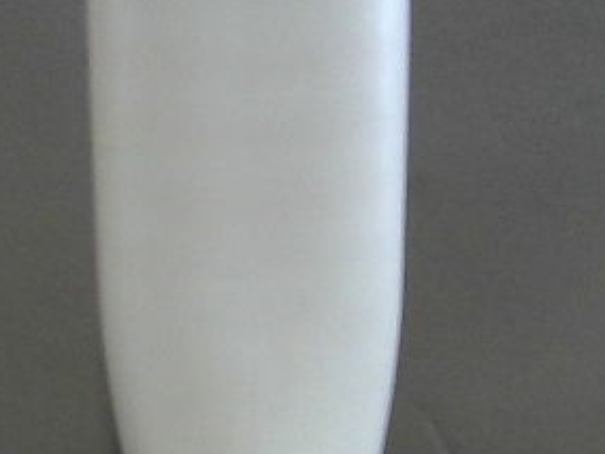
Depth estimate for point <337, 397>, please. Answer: It's about 11 cm away.
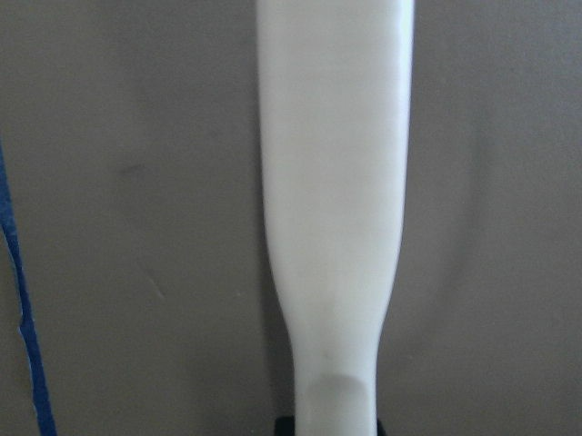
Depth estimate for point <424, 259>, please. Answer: It's about 25 cm away.
